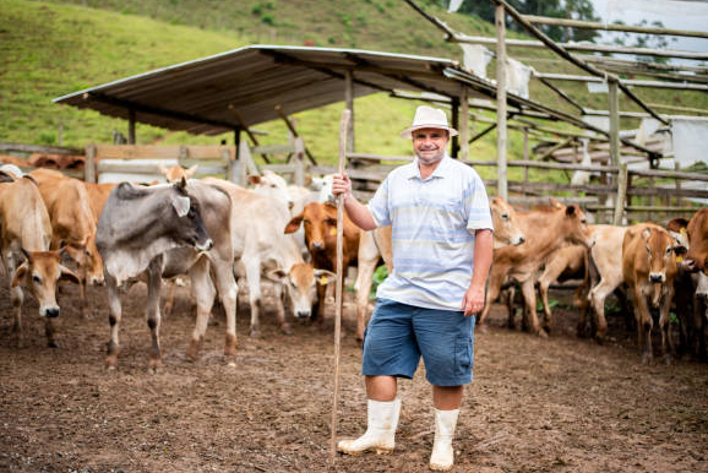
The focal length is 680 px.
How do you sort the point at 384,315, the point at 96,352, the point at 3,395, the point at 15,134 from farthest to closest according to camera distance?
the point at 15,134 → the point at 96,352 → the point at 3,395 → the point at 384,315

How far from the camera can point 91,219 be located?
9.95 m

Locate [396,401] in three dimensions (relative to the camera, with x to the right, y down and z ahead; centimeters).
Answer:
(28, 111, 458)

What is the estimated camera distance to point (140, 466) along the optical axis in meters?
4.28

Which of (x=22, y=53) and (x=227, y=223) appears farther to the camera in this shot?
(x=22, y=53)

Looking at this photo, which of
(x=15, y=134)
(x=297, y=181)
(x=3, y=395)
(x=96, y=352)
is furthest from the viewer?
(x=15, y=134)

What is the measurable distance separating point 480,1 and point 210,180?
5412 cm

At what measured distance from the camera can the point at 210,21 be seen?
61794mm

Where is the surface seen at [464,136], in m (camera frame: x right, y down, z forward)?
(2.15, -1.94, 13.17)

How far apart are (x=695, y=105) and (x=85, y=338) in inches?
1317

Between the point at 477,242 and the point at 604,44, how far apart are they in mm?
8326

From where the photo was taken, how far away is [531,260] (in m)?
10.5

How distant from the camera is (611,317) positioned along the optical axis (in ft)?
38.9

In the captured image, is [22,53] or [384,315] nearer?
[384,315]

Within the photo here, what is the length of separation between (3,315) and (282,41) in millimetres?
54534

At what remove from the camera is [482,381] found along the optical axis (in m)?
7.07

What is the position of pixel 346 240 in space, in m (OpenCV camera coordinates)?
(-0.12, 0.06, 9.91)

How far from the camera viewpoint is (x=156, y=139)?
111 ft

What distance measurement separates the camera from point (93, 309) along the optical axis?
10.1 m

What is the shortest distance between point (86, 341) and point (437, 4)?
6297 cm

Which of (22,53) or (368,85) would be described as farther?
(22,53)

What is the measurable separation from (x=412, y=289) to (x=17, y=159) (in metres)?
14.6

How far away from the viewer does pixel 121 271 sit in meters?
6.84
